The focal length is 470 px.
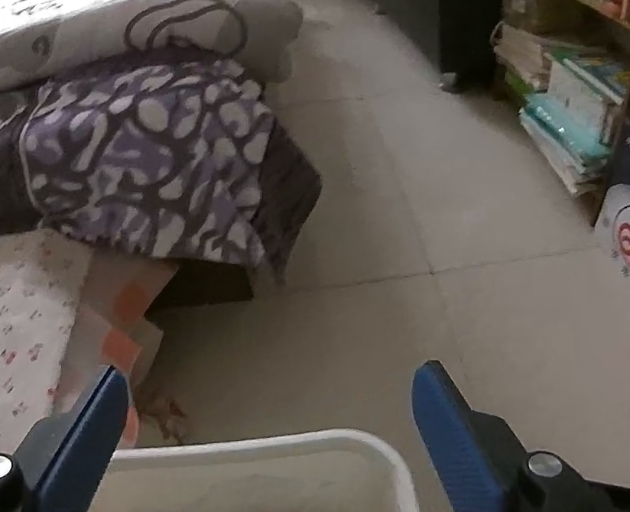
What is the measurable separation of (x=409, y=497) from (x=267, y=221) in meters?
0.34

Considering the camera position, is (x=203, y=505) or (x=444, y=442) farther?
(x=203, y=505)

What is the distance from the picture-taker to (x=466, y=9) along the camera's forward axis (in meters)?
0.93

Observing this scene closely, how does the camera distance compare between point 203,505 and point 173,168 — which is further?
point 173,168

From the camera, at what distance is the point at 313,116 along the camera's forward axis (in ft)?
3.59

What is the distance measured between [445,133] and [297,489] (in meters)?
0.86

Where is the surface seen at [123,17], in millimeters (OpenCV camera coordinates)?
(-229, -294, 492)

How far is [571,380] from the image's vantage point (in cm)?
56.0

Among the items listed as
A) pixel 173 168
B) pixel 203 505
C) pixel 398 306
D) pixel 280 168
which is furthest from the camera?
pixel 398 306

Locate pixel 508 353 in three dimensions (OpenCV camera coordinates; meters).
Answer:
(0.268, 0.133, 0.604)

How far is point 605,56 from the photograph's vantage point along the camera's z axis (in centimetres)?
73.7

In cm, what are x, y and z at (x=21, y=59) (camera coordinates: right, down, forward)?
(-38.7, -26.6, 50.3)

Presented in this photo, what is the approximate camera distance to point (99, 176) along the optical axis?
1.499ft

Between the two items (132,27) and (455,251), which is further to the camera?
(455,251)

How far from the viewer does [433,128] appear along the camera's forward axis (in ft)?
3.31

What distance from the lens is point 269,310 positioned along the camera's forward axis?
693mm

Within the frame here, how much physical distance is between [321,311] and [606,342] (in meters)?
0.43

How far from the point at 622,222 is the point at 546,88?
0.34 meters

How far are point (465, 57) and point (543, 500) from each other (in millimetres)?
1149

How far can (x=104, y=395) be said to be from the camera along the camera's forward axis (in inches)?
3.69

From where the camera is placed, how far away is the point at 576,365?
1.882 ft

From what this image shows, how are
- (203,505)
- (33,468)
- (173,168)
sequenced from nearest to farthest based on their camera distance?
(33,468) < (203,505) < (173,168)

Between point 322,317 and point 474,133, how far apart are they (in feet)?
1.93
